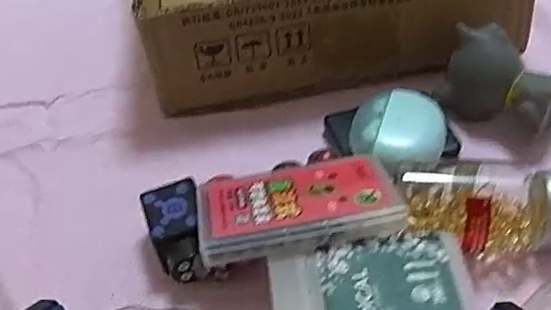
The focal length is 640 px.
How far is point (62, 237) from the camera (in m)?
0.330
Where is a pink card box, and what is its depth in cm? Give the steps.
Location: (298, 211)
Edge pixels: (198, 225), (399, 189)
Size in pixels = √((399 - 198)² + (225 - 189)²) = 204 px
Actual size ≈ 8.8 cm
Depth = focal length · actual size / size in pixels = 640 · 8.8 / 204 = 27.6 cm
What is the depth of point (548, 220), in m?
0.277
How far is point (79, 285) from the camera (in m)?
0.307
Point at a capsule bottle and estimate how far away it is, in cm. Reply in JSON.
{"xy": [497, 215], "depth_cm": 27.9}
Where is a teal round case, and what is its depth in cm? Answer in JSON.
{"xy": [396, 122], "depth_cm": 33.3}
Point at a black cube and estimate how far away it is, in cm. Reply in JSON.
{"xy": [170, 222], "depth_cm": 29.9}
